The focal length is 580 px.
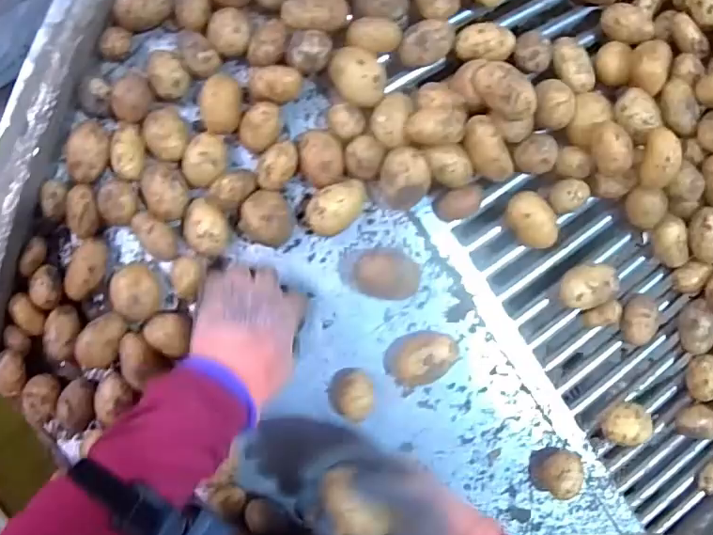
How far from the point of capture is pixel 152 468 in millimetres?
340

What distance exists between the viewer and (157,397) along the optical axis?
37.1cm

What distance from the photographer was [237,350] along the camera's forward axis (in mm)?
413

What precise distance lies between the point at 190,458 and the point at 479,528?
22.4 cm

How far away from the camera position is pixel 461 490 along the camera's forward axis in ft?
1.740

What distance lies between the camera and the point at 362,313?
0.530 m

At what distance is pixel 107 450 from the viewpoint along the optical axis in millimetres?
341

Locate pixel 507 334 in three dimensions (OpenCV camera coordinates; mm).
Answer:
(143, 63, 534)

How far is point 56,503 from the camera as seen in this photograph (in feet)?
0.982

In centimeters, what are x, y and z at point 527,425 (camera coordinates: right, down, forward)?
(16.6, 15.3, 53.3)

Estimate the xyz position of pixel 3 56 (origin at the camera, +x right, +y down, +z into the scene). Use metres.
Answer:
(-0.554, -0.334, 0.737)

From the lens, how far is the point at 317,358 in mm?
526

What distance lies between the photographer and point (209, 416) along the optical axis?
370 mm
